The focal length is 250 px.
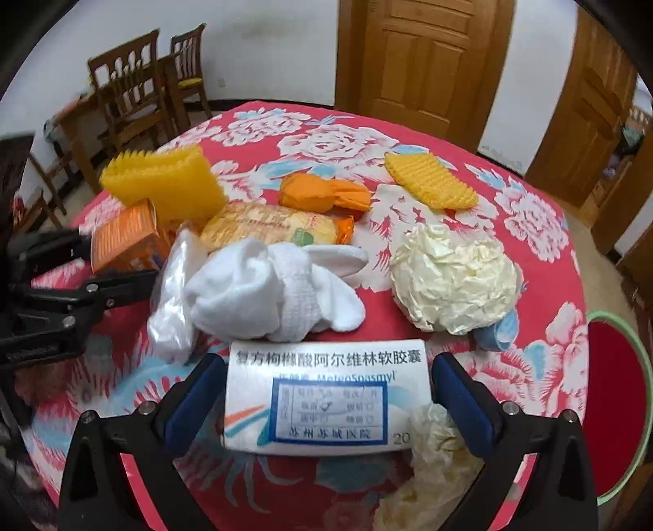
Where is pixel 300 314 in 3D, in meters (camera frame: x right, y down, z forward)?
(-0.010, 0.012, 0.097)

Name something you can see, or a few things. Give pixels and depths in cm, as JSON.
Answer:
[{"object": "orange wrapper", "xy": [322, 192], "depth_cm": 14.6}, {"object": "biscuit packet", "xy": [269, 226], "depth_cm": 14.1}, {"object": "white sock", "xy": [265, 294], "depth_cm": 8.3}, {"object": "crumpled cream paper ball", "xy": [453, 277], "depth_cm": 9.5}, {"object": "white medicine box", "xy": [326, 396], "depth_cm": 9.4}]

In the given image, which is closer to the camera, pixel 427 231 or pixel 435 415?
pixel 435 415

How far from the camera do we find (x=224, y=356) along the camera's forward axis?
0.12 metres

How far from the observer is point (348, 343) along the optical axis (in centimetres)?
10.6

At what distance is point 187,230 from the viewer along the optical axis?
12.6 centimetres

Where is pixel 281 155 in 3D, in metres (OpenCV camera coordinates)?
(-0.046, -0.131, 0.229)

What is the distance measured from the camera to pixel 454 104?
114.2 centimetres

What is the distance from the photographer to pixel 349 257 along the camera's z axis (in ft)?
0.40

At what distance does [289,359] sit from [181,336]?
1.95 inches

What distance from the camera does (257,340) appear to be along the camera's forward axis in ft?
0.34

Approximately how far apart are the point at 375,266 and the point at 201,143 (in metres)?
0.28

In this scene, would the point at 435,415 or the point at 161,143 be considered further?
the point at 161,143

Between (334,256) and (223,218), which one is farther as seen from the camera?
(223,218)

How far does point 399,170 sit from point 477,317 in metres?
0.15

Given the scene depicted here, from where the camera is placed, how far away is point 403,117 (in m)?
1.42

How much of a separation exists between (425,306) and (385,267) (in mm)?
56

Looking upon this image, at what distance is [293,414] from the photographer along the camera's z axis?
89mm
